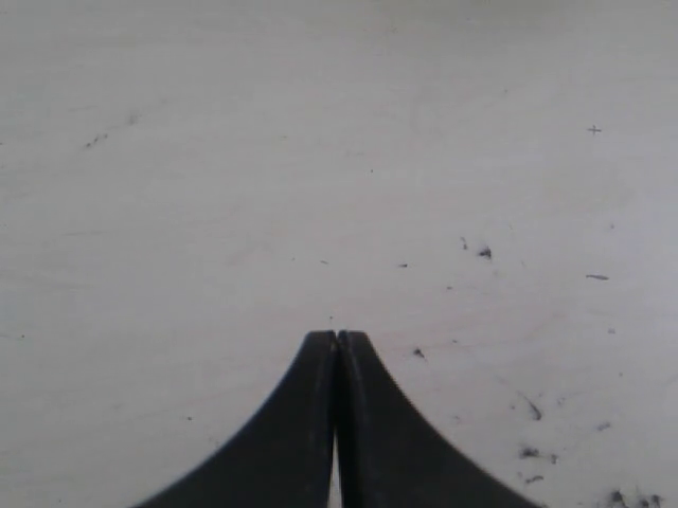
Q1. When you look at this photo, can you tell me which of the two, the spot at x=161, y=282 or the spot at x=121, y=19, is positioned farther away from the camera that took it?
A1. The spot at x=121, y=19.

Q2. quick q: the spot at x=82, y=289 farther from cam than the spot at x=331, y=143? (Y/N)
A2. N.

Q3. Estimate depth: the spot at x=541, y=407.
A3. Approximately 10.8 inches.

Q4. What distance is the spot at x=310, y=477 from the camera at?
A4. Approximately 2.5 inches.

Q5. Give me the range from the camera to the spot at x=349, y=280.
A5. Approximately 11.3 inches.

